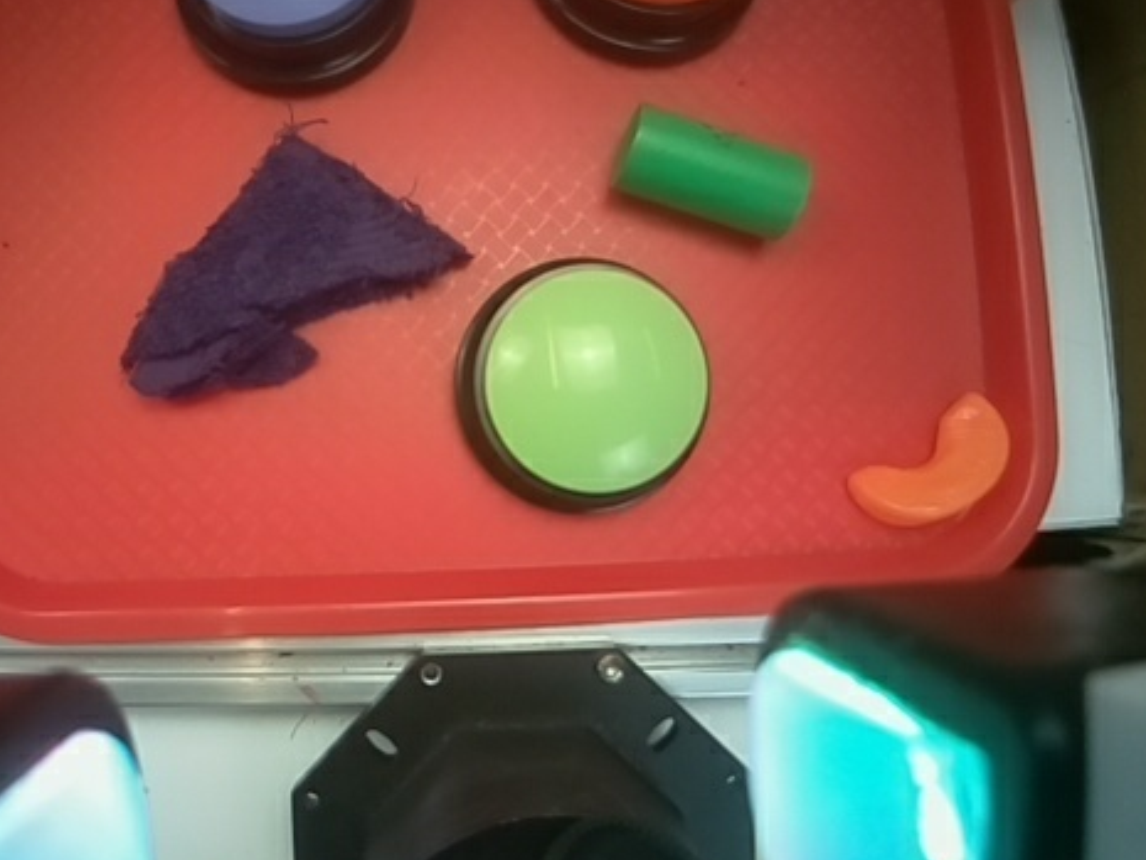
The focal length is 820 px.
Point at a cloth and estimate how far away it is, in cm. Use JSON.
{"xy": [282, 272], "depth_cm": 27.6}
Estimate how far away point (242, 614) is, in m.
0.267
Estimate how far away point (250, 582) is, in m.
0.279
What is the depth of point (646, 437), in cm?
25.2
